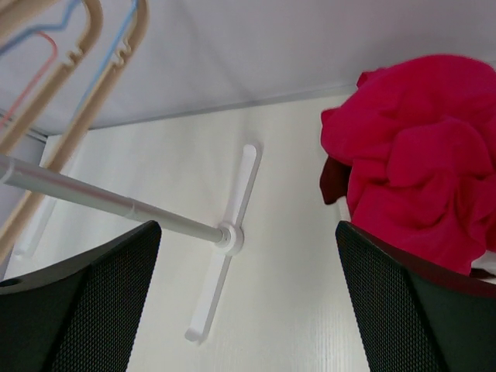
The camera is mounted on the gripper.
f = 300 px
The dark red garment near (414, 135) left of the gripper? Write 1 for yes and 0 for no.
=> 0
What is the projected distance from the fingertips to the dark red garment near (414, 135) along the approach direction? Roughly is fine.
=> Roughly 16 cm ahead of the tips.
